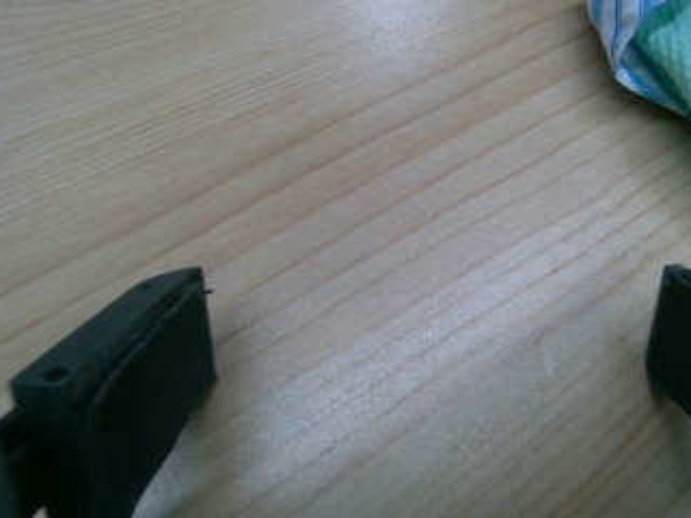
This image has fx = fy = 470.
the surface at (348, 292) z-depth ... 11 cm
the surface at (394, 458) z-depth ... 9 cm
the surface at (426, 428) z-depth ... 9 cm
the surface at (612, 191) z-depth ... 11 cm
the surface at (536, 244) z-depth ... 11 cm
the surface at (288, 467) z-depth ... 9 cm
